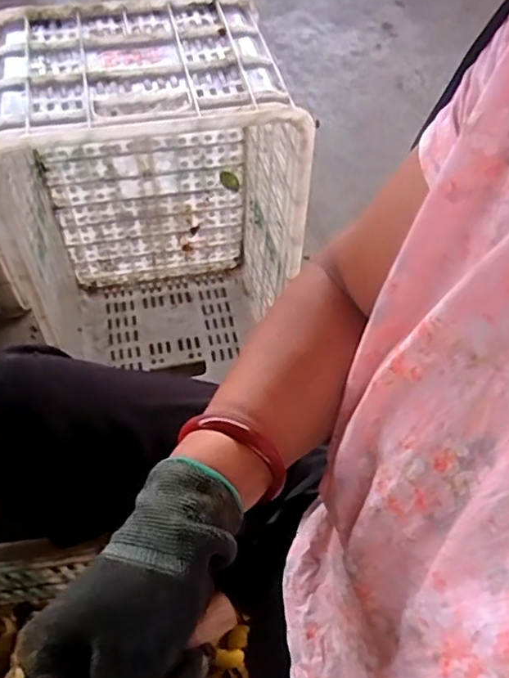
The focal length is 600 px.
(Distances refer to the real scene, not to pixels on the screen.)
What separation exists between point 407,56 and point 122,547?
1.731 meters

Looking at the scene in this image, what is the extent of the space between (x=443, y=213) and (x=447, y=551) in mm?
151

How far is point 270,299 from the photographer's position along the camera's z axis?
3.121ft

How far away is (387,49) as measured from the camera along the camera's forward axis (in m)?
1.655

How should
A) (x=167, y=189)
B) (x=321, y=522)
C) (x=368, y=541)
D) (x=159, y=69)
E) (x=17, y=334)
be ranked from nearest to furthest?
(x=368, y=541) → (x=321, y=522) → (x=159, y=69) → (x=167, y=189) → (x=17, y=334)

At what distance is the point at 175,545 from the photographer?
0.864 ft

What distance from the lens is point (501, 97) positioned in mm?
246

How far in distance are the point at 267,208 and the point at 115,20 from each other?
29.9 cm

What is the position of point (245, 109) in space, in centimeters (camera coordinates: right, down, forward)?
(-1.0, -23.2, 63.0)

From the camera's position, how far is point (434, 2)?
6.062ft

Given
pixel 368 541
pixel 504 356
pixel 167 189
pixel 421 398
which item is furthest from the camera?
pixel 167 189

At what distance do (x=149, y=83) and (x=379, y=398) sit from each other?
52.7cm

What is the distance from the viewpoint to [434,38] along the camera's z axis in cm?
178.0

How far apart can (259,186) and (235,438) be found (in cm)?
64.7

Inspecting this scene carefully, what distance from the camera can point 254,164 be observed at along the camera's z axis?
916mm

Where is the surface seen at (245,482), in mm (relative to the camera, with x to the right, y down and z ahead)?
(-5, 81, 325)

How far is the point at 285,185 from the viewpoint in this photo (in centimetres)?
75.0

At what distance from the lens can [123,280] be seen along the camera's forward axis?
1129mm

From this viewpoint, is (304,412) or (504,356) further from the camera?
(304,412)

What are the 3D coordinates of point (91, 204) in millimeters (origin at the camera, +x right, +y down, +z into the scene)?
(-262, -211, 976)

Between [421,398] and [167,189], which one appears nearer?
[421,398]

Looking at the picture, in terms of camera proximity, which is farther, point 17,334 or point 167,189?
point 17,334

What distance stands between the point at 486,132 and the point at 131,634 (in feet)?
0.840
